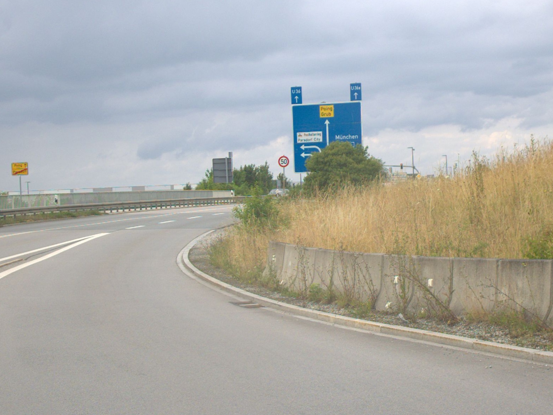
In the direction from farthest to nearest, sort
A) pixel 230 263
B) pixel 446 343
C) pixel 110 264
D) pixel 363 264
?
pixel 110 264 > pixel 230 263 > pixel 363 264 > pixel 446 343

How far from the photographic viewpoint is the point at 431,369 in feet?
35.0

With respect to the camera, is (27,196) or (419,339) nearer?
(419,339)

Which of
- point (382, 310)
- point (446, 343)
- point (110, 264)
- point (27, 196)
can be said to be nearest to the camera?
point (446, 343)

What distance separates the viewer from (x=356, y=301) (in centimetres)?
1704

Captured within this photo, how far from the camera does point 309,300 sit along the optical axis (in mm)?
18731

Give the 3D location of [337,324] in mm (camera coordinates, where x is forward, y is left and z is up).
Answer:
(15438, -769, -1485)

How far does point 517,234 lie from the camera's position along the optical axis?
59.4 ft

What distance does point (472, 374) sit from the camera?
405 inches

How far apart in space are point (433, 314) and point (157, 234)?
3070cm

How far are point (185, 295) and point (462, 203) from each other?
5.41m

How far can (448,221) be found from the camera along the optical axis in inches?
727

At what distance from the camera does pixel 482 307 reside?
1358 cm

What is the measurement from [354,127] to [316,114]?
2120mm

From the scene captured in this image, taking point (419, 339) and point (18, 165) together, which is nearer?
point (419, 339)

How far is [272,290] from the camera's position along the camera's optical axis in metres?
20.6

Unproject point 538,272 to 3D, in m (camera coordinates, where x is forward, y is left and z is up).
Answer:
(13.08, -2.82, -0.70)

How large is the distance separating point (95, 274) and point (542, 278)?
48.6 feet

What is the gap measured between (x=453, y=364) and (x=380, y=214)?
40.1ft

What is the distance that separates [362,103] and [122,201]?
20625mm

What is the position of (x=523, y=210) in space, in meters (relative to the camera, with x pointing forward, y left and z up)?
(19.48, -3.97, -0.05)

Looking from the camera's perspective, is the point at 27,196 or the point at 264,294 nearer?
the point at 264,294

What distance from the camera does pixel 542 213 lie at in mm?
18042
